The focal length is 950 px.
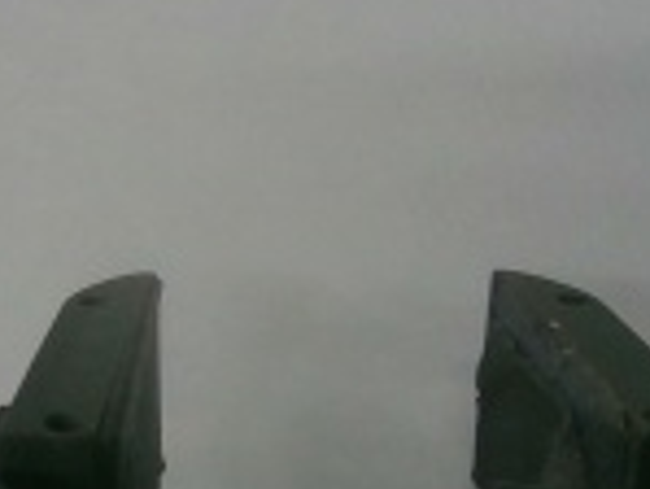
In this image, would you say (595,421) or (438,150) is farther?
(438,150)

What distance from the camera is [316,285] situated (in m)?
0.132

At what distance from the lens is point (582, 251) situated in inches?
4.80

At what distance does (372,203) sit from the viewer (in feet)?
0.448

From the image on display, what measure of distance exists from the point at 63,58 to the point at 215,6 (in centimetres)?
3.2

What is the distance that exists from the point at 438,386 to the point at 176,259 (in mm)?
46

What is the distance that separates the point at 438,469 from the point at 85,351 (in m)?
0.048

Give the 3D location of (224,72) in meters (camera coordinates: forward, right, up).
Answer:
(0.161, -0.017, 0.029)

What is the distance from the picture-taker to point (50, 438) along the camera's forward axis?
0.231ft

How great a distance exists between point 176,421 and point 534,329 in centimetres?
6.0

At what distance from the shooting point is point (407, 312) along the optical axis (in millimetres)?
125

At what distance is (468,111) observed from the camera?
0.457ft

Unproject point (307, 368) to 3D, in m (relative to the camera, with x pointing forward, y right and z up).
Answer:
(0.126, -0.003, -0.017)

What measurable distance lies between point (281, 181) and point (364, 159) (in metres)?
0.013

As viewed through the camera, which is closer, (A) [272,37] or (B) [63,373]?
(B) [63,373]

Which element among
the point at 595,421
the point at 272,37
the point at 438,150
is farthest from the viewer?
the point at 272,37

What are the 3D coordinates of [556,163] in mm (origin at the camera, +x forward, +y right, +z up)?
(130, 30, 11)

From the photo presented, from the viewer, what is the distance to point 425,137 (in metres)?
0.140

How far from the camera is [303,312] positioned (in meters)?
0.130

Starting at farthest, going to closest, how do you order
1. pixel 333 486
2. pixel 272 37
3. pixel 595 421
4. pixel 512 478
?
pixel 272 37 → pixel 333 486 → pixel 512 478 → pixel 595 421

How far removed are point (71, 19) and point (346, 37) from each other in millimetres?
61

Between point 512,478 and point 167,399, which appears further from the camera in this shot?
point 167,399

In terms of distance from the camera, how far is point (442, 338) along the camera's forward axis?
0.399 ft
